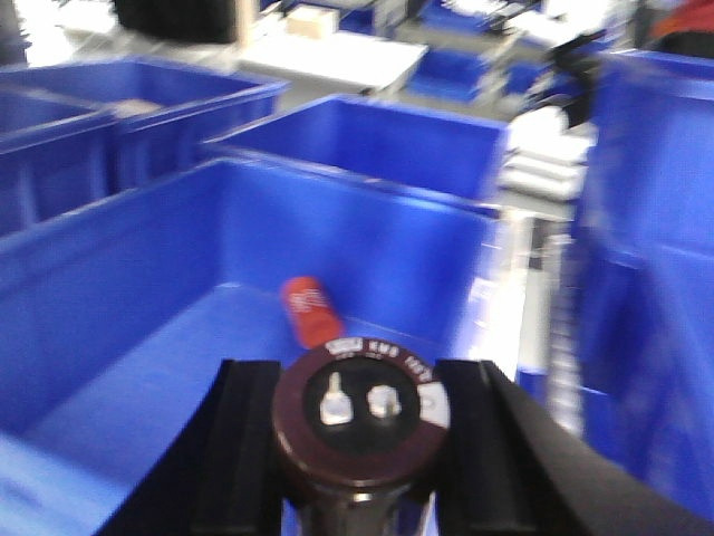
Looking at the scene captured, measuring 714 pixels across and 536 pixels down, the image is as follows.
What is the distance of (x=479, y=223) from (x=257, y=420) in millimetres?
475

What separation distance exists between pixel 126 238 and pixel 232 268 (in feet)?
0.469

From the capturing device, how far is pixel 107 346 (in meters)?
0.500

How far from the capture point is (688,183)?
0.468 meters

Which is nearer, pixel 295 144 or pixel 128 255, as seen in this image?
pixel 128 255

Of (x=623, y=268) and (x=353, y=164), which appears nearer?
(x=623, y=268)

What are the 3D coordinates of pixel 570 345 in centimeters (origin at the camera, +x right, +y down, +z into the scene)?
(24.3, 11.0, 62.7)

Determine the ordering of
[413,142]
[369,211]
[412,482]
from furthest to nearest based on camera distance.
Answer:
[413,142] > [369,211] > [412,482]

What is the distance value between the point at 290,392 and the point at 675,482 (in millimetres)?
348

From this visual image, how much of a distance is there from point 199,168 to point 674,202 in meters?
0.462

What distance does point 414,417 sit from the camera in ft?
0.285

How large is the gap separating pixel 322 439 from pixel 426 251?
19.72 inches

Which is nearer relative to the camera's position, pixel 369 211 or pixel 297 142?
pixel 369 211

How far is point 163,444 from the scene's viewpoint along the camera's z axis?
0.438 m

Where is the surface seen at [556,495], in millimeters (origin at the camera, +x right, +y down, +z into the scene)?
(26, 32, 71)

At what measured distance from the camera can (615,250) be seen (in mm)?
545

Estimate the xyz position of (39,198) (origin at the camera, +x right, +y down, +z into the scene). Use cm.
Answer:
(-31.4, -5.0, 55.4)

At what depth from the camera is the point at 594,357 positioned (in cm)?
58.4

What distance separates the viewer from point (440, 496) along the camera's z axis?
99mm

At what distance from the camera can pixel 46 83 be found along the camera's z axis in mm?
848

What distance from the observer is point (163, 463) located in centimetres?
8.1

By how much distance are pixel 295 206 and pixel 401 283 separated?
0.144m

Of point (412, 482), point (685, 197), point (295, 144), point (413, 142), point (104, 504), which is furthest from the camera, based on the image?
point (413, 142)
